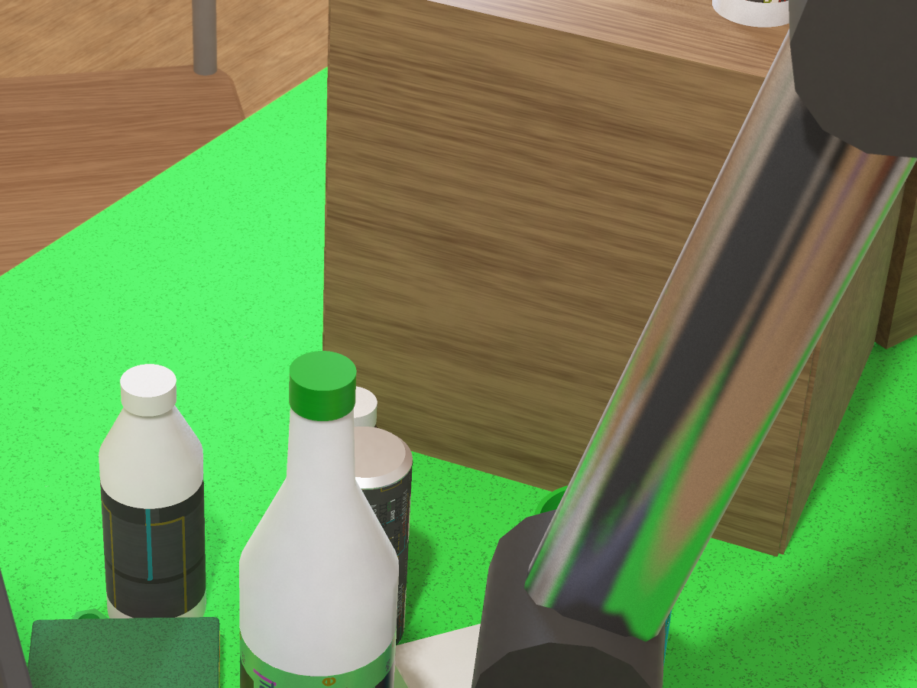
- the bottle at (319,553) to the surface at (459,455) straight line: 40 centimeters
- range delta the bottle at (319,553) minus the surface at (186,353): -48 centimeters
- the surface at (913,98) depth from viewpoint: 83 centimeters
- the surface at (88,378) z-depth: 148 centimeters
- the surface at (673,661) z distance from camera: 129 centimeters
